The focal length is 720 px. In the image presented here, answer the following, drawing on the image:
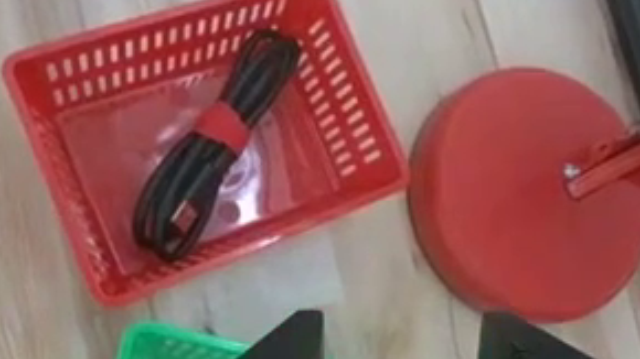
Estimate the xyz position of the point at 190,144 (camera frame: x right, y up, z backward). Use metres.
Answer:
(-0.060, 0.016, -0.339)

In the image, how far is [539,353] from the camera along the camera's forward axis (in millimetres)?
86

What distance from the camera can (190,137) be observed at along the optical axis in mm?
340

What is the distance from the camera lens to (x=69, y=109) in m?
0.346

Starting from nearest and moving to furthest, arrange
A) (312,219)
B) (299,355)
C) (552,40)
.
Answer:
(299,355) → (312,219) → (552,40)

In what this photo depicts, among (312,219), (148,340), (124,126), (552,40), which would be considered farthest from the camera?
(552,40)

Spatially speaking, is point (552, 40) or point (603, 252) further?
point (552, 40)

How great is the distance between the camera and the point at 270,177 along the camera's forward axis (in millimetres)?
375

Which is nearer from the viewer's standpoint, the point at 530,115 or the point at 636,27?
the point at 530,115

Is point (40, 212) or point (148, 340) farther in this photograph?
point (40, 212)

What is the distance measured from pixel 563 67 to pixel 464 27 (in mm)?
71

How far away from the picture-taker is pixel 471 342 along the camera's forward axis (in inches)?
15.53

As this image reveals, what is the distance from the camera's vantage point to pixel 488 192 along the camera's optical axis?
38.7cm

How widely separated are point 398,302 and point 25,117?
0.208 metres

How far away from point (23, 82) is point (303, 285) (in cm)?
16.5

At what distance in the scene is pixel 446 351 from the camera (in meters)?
0.389

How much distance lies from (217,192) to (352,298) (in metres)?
0.093

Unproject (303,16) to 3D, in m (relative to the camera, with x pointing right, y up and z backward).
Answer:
(-0.008, 0.081, -0.363)

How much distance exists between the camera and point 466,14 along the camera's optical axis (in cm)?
43.9

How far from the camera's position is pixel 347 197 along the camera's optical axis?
0.347 meters

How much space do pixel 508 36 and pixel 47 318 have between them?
0.309 m

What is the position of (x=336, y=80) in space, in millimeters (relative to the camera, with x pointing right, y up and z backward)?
(8, 49, -361)

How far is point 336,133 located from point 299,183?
33 millimetres
